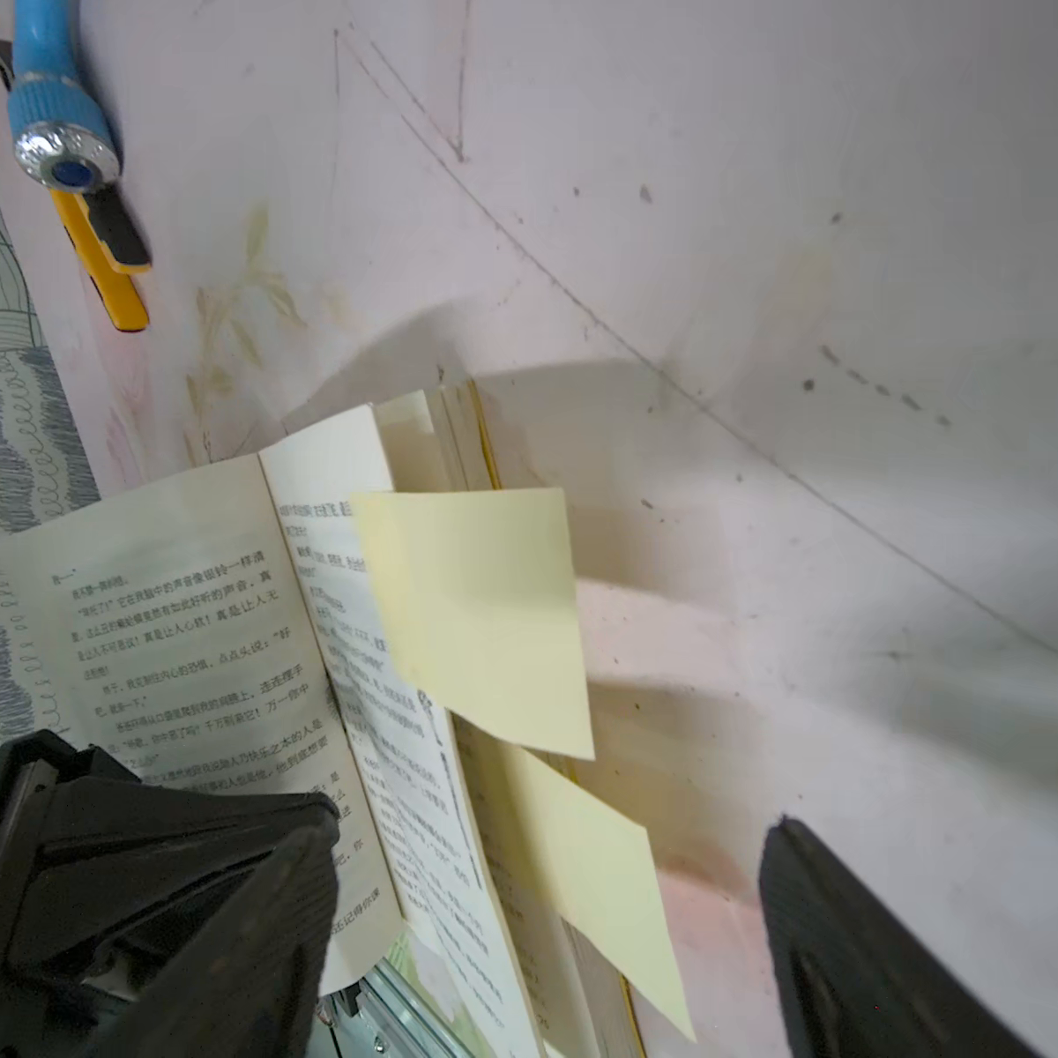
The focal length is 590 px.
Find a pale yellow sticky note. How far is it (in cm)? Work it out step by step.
Position in the image: (470, 556)
Endpoints: (457, 493), (484, 728)
Span in the image = √((484 − 457)² + (728 − 493)²) = 237 px
True span ≈ 5.3 cm
Depth = focal length × true span / span in the image = 590 × 5.3 / 237 = 13.2 cm
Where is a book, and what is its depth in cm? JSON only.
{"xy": [241, 600], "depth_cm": 23.5}
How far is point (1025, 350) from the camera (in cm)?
7.9
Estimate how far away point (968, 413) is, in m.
0.085
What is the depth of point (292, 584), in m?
0.249
